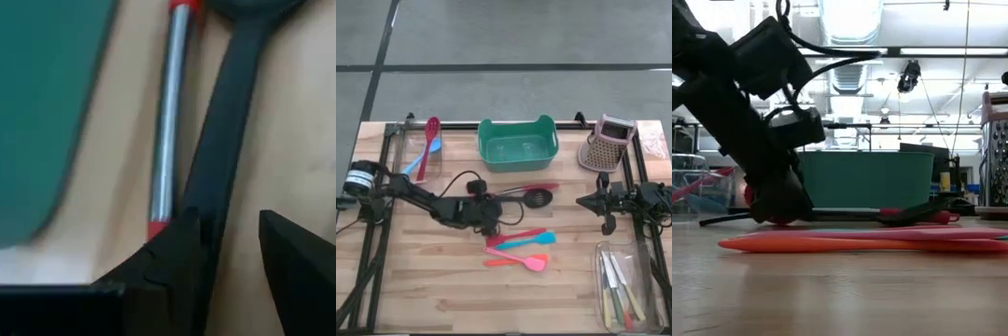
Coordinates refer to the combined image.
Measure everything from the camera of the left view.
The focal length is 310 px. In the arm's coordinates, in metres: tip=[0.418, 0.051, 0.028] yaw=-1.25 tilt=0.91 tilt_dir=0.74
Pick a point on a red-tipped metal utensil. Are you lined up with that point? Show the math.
Red-tipped metal utensil: pixel (168, 136)
Where the gripper would land if lowered vertically: (238, 225)
Gap right in the picture ≈ -0.030 m
Gap up in the picture ≈ 0.045 m
Picture right, in the arm's axes = (cos(yaw), sin(yaw)) = (cos(-1.25), sin(-1.25)) = (0.315, -0.949)
Picture up, in the arm's axes = (-sin(yaw), cos(yaw)) = (0.949, 0.315)
Move = gap right × picture right + gap up × picture up = -0.030 × (0.315, -0.949) + 0.045 × (0.949, 0.315) = (0.033, 0.043) m
Goal = tip + move = (0.418, 0.051) + (0.033, 0.043) = (0.451, 0.094) m
Distance to move = √(0.033² + 0.043²) = 0.054 m
Lined up (within 0.02 m)? 0.054 ≥ 0.02, so no
